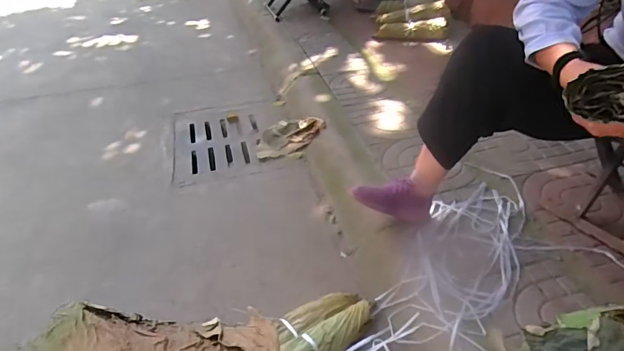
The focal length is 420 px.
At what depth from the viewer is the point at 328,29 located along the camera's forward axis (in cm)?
229.2

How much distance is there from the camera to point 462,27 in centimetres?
211.4

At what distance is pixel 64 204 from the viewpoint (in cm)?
134.1

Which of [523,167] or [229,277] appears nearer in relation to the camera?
[229,277]

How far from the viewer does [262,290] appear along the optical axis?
109.7cm

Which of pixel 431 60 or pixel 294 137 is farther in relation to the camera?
pixel 431 60

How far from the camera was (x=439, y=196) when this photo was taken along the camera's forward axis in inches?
46.35

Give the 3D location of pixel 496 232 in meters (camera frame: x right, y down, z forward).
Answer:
(0.455, 0.142, 1.047)

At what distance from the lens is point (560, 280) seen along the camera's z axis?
95.9 cm

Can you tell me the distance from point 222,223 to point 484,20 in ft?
5.258

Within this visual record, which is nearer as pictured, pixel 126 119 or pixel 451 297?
pixel 451 297

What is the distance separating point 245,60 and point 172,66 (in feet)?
1.316

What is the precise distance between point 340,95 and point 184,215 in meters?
0.765

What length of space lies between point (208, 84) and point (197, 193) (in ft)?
2.869

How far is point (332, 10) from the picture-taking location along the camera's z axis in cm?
259.7

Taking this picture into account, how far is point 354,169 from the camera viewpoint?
133.9 cm

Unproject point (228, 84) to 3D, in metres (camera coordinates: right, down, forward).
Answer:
(-0.409, -0.446, 2.065)

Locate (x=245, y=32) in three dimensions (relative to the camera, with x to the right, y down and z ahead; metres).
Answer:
(-0.383, -0.828, 2.457)

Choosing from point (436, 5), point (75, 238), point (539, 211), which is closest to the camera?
point (539, 211)

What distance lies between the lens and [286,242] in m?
1.247

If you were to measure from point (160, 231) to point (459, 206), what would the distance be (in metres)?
0.869

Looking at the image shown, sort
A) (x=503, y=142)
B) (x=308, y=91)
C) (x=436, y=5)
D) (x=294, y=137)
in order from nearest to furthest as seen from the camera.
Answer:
(x=503, y=142)
(x=294, y=137)
(x=308, y=91)
(x=436, y=5)

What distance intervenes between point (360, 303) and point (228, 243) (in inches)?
17.81
